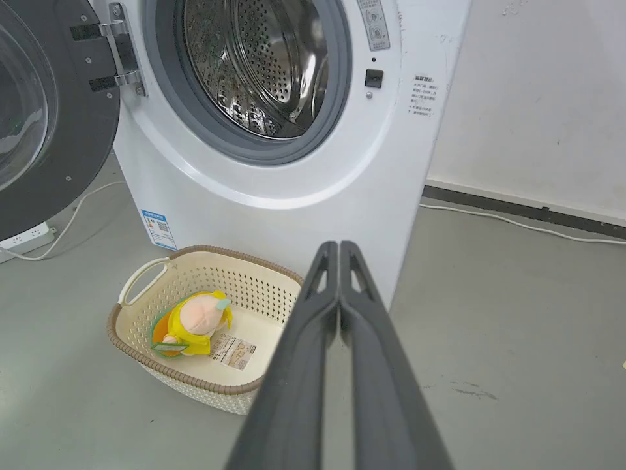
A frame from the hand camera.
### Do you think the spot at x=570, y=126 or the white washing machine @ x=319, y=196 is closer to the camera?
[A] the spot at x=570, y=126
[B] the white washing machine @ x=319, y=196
B

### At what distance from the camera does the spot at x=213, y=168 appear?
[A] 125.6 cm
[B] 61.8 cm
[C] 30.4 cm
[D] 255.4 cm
B

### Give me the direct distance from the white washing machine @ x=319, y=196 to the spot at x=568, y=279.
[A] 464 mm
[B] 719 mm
B

